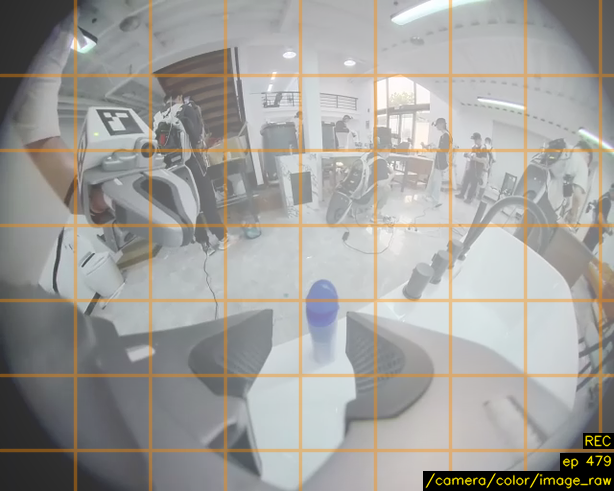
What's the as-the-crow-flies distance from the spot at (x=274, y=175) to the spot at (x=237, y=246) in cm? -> About 143 centimetres
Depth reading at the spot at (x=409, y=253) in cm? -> About 125 centimetres
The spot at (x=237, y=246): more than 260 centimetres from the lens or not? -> No
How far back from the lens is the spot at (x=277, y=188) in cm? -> About 230 centimetres
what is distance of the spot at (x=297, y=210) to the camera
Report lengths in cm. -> About 200 centimetres
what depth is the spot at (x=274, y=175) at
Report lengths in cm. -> About 230 centimetres
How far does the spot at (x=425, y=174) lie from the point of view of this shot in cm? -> About 282 centimetres
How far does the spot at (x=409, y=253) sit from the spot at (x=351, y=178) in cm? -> About 101 centimetres
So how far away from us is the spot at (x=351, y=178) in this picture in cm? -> About 153 centimetres
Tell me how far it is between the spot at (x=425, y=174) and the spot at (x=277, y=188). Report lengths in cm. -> About 352 centimetres
